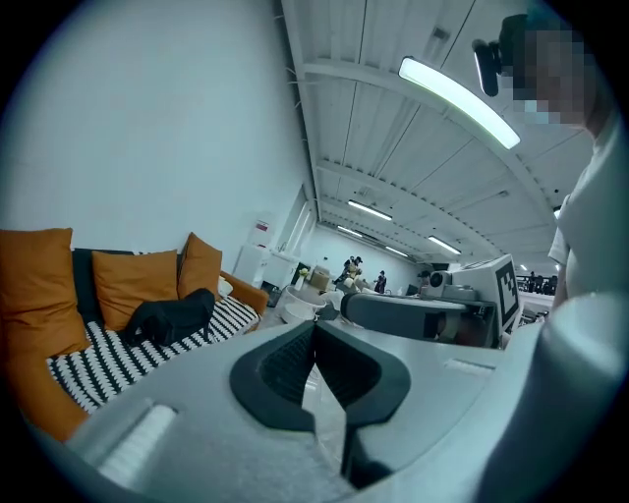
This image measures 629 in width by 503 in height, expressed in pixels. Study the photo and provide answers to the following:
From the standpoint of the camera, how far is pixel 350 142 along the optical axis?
205.8 cm

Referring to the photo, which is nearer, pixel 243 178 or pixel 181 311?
pixel 181 311

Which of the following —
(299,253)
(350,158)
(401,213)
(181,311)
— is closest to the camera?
(181,311)

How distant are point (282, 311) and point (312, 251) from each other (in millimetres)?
3895

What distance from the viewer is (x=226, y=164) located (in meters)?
1.05

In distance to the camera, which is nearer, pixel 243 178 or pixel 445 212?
pixel 243 178

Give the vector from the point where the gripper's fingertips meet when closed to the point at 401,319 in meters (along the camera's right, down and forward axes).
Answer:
(0.061, 0.001, -0.011)

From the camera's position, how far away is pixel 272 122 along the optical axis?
51.48 inches

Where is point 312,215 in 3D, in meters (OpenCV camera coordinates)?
(-0.041, -1.243, 5.249)

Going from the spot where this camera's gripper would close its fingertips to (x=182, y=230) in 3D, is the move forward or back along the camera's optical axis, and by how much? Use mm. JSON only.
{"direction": "forward", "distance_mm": 777}

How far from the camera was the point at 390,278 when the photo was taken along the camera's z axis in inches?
222.88

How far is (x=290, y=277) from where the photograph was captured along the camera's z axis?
3.10 metres

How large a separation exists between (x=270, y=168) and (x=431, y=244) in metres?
5.37

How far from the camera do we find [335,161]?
2702 millimetres

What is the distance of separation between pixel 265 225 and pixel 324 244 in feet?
13.73

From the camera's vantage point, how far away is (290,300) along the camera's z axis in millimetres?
2055

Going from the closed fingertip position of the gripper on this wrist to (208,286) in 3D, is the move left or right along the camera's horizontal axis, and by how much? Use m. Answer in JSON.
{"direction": "left", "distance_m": 0.847}

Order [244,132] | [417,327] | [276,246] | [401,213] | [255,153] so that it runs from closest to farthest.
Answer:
[417,327]
[244,132]
[255,153]
[276,246]
[401,213]

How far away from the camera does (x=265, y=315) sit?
1943 mm

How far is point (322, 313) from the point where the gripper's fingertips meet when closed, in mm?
2248

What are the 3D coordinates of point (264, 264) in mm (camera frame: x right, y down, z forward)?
(-644, 198, 1911)

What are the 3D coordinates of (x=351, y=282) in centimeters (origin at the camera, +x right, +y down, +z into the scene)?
(79.0, 67.5, 296.7)

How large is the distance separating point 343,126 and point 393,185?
1.57 metres

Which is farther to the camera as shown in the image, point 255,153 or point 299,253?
point 299,253

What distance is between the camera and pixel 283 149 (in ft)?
5.90

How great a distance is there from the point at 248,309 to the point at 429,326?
1.36 meters

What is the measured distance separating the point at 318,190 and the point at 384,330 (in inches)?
170.22
